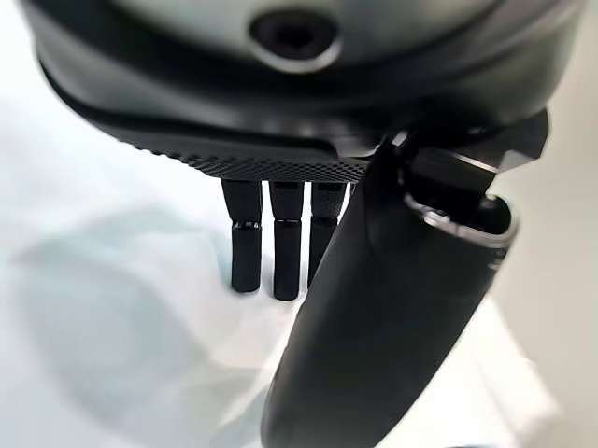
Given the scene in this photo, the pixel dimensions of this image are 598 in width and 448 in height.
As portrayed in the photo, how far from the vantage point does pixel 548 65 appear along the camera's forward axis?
0.163ft

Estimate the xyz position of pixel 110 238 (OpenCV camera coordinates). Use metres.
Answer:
(-0.091, 0.002, 0.128)

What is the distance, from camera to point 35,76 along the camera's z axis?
14.8cm

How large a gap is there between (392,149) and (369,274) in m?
0.029

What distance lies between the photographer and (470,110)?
0.179 ft

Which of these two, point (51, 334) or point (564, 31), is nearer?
point (564, 31)

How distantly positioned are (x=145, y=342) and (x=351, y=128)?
123 mm

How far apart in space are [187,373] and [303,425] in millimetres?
73

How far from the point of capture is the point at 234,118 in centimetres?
6.0

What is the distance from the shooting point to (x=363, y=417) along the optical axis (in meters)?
0.075

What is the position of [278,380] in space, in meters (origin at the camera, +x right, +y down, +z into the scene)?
(-0.011, 0.046, 0.089)

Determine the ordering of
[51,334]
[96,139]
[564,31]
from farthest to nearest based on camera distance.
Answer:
[96,139] → [51,334] → [564,31]

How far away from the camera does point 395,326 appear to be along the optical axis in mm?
68

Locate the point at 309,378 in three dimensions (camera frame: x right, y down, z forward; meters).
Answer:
(-0.001, 0.039, 0.076)

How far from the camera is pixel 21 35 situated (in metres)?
0.158

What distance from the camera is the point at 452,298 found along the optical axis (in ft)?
0.204

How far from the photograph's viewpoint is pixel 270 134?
0.209ft

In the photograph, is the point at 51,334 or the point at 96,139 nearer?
the point at 51,334

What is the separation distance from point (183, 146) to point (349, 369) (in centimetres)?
6.8

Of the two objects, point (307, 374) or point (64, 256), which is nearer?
point (307, 374)

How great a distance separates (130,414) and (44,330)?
0.048 m

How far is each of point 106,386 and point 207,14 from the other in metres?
0.141

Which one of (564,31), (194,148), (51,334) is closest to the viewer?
(564,31)
